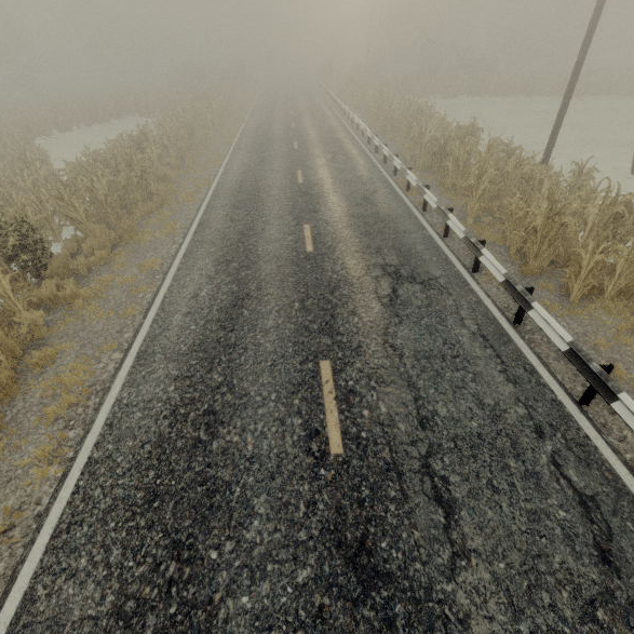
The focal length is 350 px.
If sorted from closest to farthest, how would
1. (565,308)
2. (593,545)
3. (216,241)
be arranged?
(593,545) < (565,308) < (216,241)

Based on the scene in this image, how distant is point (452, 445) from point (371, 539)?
167 cm

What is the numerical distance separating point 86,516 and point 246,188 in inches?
477

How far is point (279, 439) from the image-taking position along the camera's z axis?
4.94 metres

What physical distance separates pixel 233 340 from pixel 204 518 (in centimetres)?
319

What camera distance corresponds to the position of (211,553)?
3892 mm

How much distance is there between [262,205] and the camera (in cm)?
1215

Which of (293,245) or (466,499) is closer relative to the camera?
(466,499)

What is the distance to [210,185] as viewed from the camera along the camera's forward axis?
14.8 metres

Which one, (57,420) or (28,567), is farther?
(57,420)

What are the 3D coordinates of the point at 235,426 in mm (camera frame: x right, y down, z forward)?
(-1195, 1615, 5164)

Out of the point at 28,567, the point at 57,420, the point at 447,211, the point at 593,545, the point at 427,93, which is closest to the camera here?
the point at 593,545

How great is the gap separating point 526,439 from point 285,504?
11.1ft

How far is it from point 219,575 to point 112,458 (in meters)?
2.36

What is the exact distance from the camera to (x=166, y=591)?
3666mm

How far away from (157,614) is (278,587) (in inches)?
48.2

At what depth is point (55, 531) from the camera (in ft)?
14.0

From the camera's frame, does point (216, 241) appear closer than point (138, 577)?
No

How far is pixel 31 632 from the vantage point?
11.6 ft

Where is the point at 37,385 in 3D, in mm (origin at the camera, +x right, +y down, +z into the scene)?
(-5040, 1223, 6367)

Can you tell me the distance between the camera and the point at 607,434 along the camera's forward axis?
491 centimetres

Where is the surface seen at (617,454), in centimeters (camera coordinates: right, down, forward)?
(407, 186, 459)

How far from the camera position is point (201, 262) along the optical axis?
9.29 m
